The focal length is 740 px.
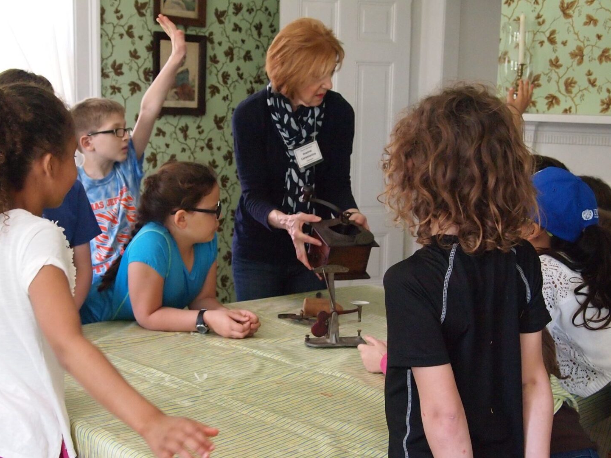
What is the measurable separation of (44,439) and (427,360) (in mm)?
686

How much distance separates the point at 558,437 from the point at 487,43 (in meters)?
4.58

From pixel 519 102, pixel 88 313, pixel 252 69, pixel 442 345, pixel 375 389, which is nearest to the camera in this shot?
pixel 442 345

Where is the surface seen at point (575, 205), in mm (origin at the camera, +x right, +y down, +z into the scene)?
(639, -57, 1766)

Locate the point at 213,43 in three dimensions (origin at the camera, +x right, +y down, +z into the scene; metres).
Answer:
(-0.57, -1.15, 4.53)

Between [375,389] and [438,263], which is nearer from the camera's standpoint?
[438,263]

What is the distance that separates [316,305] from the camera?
2163 millimetres

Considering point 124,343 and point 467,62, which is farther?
point 467,62

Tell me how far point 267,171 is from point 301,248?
1.63 ft

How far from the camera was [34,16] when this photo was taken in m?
3.78

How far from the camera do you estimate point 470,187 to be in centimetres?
118

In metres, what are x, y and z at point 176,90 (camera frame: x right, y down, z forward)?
(-0.77, -0.83, 4.38)

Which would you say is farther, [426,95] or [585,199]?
[585,199]

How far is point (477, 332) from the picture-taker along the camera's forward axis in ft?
3.95

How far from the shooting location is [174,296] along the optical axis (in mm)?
2148

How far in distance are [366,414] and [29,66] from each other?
301cm

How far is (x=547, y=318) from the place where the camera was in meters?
1.29

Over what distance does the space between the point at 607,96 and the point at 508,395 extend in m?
3.20

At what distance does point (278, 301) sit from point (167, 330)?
475mm

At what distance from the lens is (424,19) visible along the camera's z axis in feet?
15.8

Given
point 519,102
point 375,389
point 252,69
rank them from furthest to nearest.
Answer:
1. point 252,69
2. point 519,102
3. point 375,389

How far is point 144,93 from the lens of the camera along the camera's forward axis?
426 cm

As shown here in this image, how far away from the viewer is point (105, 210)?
251 cm
